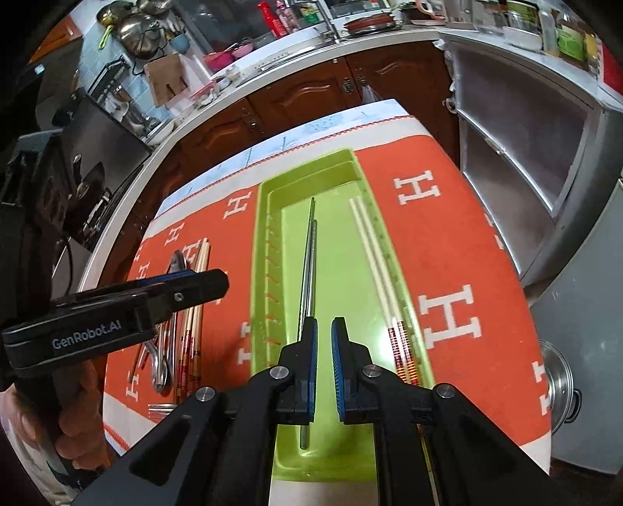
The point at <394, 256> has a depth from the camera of 15.8cm.
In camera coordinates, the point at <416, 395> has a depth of 6.8cm.
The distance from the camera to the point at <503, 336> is 13.9cm.
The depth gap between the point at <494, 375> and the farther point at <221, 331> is 11.7cm.
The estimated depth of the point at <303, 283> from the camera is 23.2cm.
